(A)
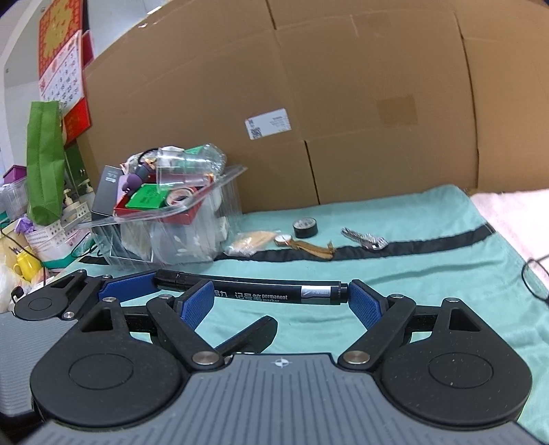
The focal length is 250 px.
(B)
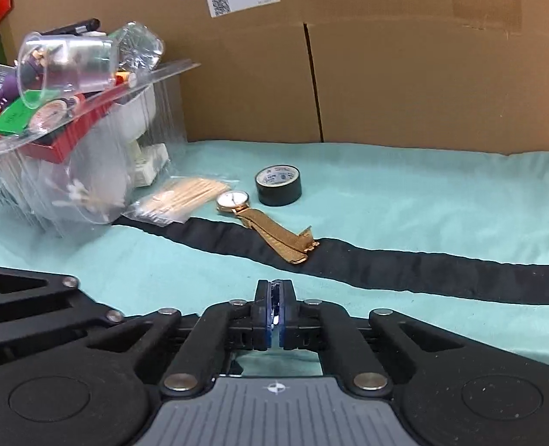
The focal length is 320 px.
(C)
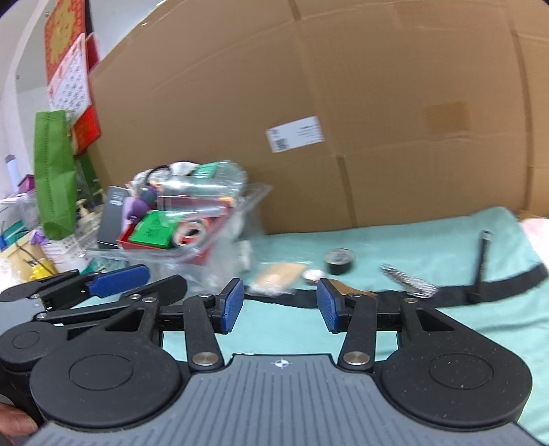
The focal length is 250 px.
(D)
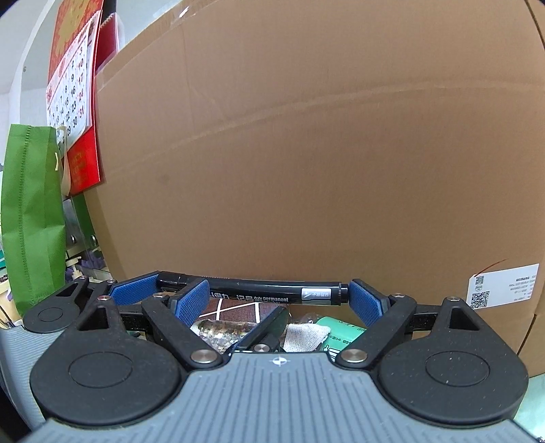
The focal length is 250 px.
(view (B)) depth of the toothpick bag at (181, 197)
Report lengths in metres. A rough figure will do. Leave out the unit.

0.28

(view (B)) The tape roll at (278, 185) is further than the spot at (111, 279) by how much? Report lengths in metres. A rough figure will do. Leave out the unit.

0.04

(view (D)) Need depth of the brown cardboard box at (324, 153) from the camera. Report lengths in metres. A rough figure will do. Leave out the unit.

0.19

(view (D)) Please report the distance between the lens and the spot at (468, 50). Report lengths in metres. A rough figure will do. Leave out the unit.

0.11

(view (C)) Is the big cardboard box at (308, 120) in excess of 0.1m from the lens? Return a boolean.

true

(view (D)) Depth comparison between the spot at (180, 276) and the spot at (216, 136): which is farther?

spot at (216, 136)

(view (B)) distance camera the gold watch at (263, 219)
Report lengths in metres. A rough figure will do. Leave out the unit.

0.25

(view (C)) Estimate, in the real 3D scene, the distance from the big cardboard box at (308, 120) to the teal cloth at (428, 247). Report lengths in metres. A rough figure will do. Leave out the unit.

0.26

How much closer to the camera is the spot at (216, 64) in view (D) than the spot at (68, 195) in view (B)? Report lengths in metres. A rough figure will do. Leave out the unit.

0.04

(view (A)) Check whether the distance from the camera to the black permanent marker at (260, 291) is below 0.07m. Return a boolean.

false

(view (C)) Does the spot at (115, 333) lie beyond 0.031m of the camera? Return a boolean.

true

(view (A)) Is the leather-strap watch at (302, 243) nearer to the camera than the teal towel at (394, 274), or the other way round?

teal towel

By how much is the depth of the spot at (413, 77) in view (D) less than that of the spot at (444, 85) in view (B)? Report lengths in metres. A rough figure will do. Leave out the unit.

0.11

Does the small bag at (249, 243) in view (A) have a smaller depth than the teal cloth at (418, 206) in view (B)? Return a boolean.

false

